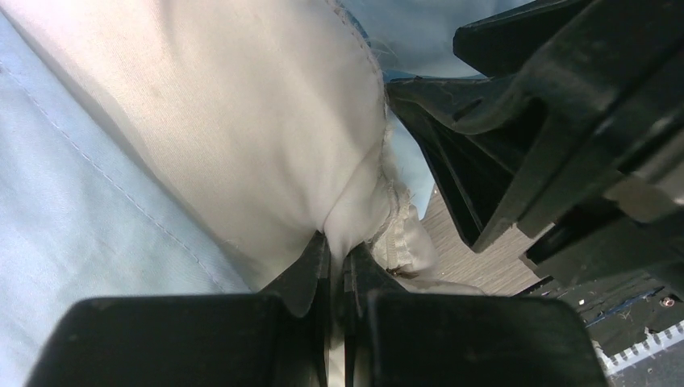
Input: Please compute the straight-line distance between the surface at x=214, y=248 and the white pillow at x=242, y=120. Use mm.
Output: Approximately 45 mm
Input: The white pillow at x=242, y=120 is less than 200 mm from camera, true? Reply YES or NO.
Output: YES
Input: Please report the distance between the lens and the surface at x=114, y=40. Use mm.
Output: Approximately 100 mm
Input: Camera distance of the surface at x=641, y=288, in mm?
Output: Approximately 315 mm
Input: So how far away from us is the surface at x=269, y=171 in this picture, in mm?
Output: Approximately 120 mm
